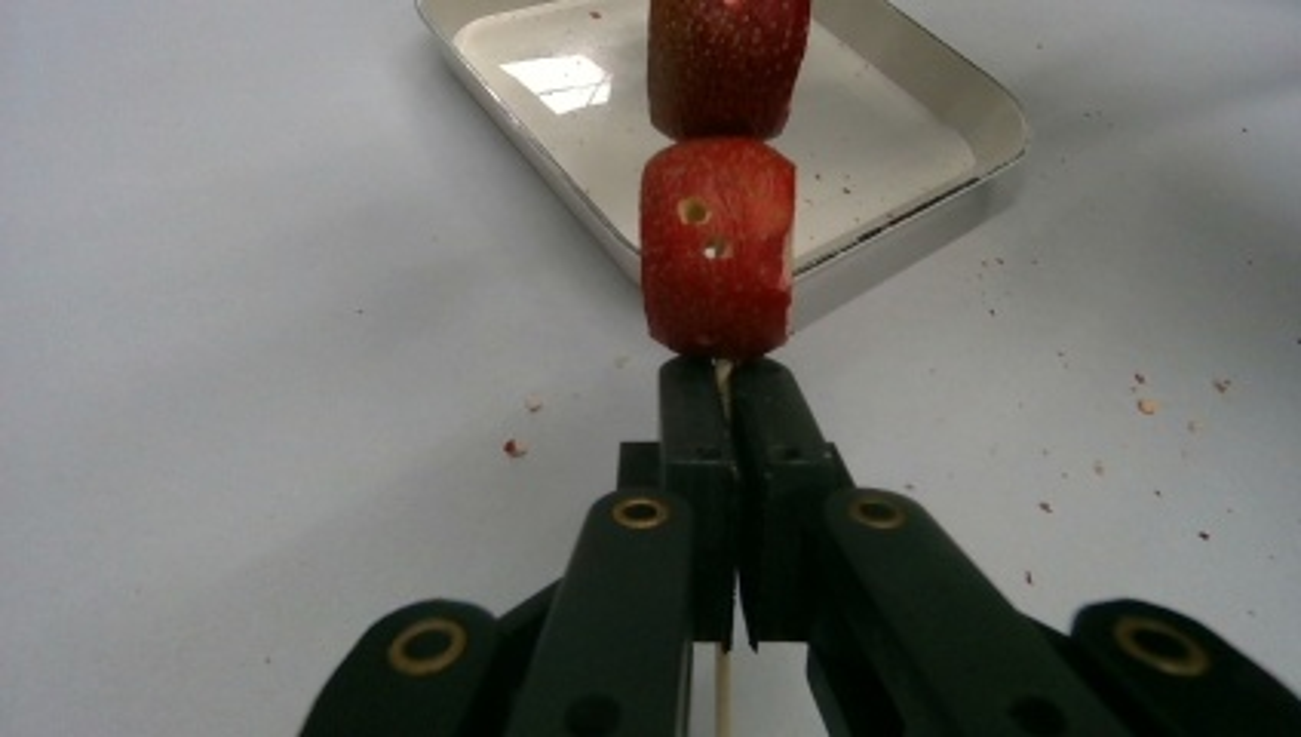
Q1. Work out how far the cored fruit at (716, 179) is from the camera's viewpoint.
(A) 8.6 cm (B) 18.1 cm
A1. A

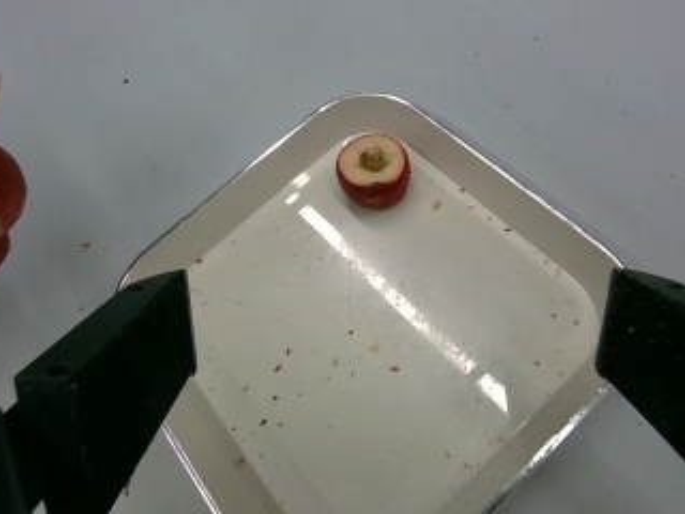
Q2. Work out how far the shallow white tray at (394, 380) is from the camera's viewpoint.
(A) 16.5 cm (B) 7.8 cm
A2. A

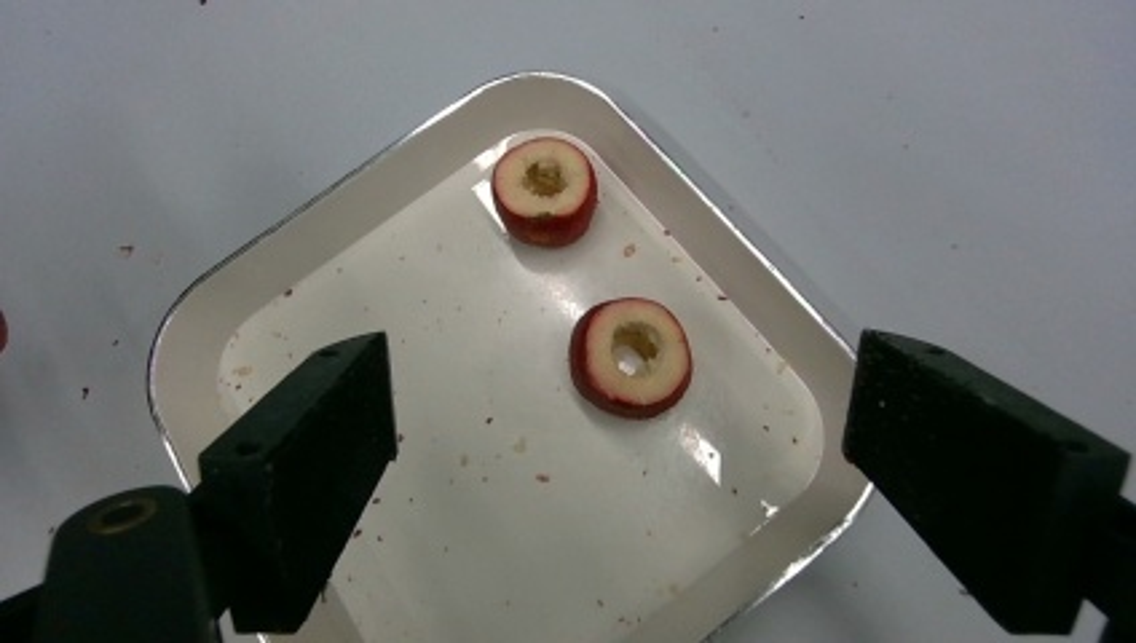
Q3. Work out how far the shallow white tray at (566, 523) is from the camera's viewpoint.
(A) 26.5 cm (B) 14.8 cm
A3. B

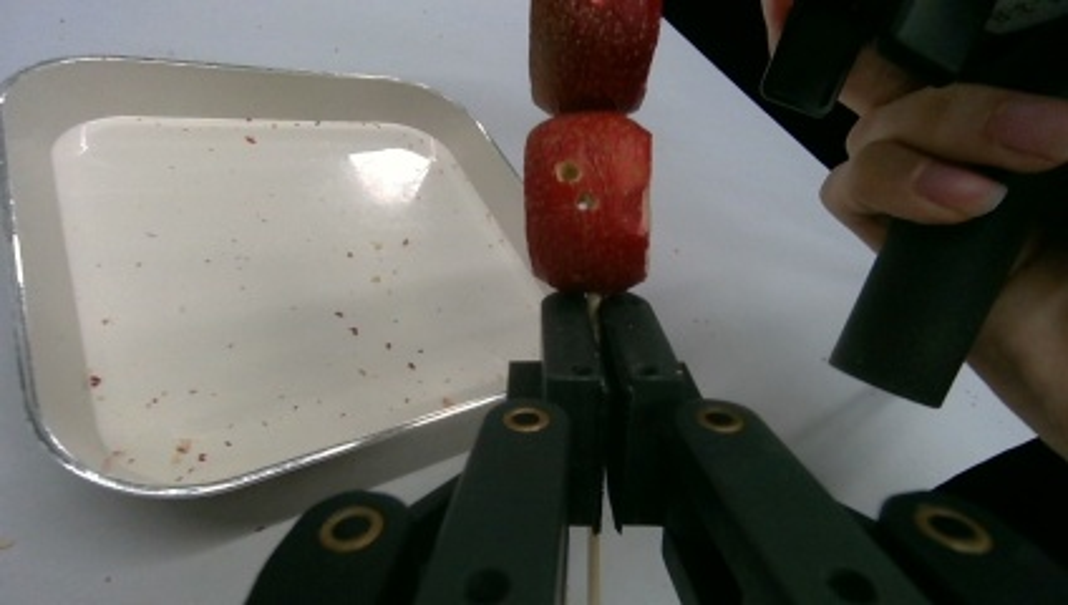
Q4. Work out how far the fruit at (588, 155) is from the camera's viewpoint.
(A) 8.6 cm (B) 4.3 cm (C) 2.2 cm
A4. A

